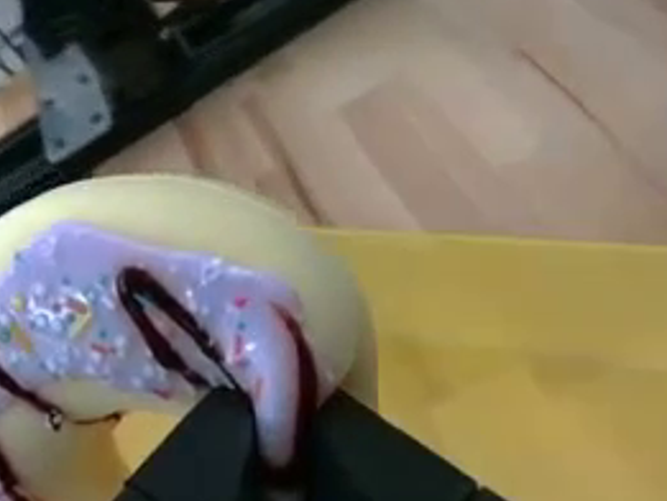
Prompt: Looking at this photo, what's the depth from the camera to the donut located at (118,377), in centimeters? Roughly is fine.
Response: 10 centimeters

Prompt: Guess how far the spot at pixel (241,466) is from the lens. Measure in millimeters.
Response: 78 millimeters

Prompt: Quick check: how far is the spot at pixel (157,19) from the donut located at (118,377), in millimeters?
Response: 452 millimeters

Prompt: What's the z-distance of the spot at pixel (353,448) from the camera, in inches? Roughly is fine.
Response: 3 inches

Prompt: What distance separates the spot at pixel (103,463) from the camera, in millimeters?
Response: 116 millimeters

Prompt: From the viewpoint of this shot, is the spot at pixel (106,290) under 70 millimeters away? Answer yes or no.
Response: no

